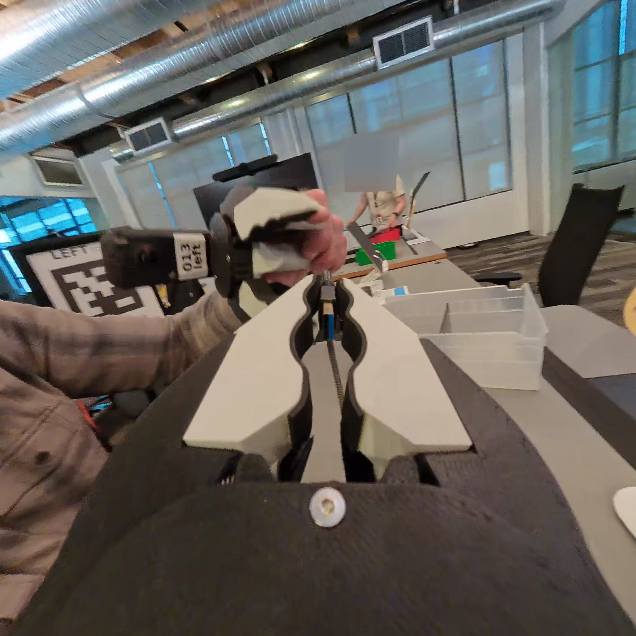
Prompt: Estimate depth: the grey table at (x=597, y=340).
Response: 48.6 cm

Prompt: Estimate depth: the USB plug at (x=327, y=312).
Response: 12.5 cm

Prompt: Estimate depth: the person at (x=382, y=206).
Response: 322.6 cm

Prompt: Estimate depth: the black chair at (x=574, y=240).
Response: 99.5 cm

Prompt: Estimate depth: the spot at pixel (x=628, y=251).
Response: 285.5 cm

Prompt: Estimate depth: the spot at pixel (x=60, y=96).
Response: 299.9 cm

